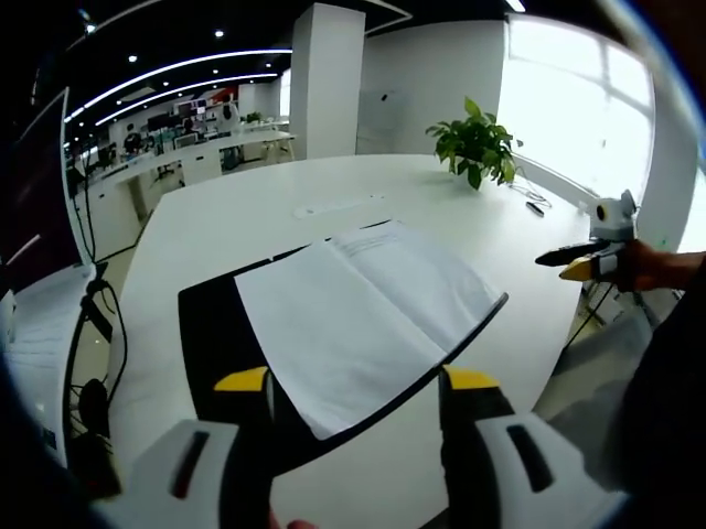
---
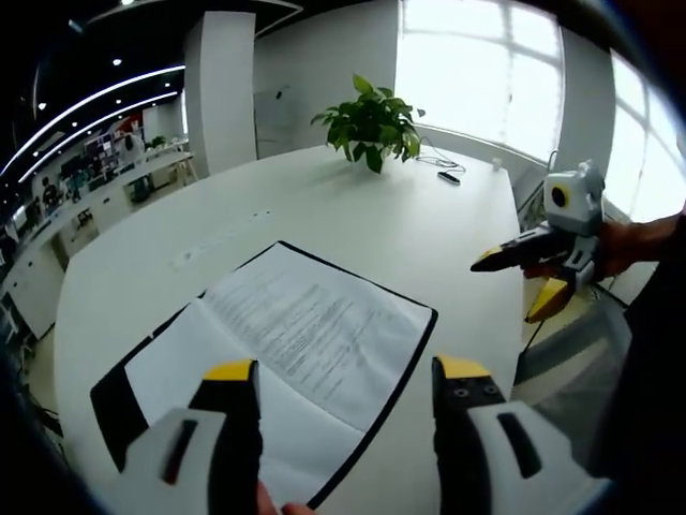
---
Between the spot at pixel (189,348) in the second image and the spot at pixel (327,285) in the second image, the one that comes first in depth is the spot at pixel (189,348) in the second image.
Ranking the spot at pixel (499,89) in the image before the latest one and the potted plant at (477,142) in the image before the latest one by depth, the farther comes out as the spot at pixel (499,89) in the image before the latest one.
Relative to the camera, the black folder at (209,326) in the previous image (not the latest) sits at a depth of 27.4 centimeters.
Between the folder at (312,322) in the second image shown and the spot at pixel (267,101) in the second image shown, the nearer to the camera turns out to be the folder at (312,322) in the second image shown.
